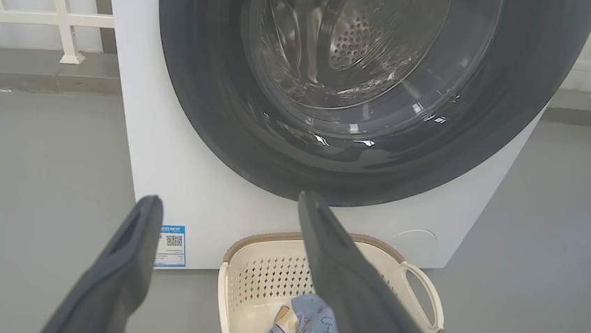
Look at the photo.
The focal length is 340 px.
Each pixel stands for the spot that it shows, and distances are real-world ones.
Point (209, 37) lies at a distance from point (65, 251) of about 51 centimeters.
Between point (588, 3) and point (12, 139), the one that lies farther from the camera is point (12, 139).
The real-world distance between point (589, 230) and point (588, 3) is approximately 77 centimeters.
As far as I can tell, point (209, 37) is 35 centimeters from the camera.
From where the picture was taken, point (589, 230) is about 95 centimeters away.
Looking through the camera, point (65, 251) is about 59 centimeters away.
